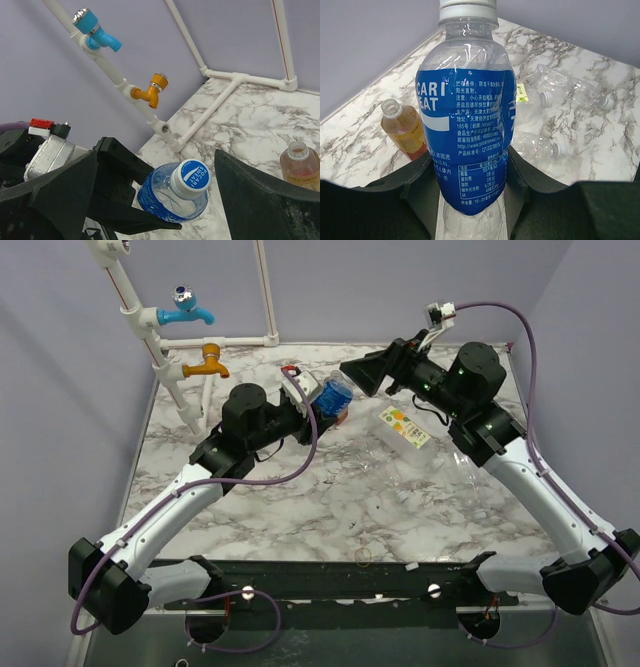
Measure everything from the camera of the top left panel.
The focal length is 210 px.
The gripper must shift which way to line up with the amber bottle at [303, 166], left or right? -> Relative to my fingers, the amber bottle at [303, 166] is on my right.
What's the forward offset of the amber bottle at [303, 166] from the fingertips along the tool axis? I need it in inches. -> The fingertips would draw level with the amber bottle at [303, 166] after a forward move of 3.6 inches.
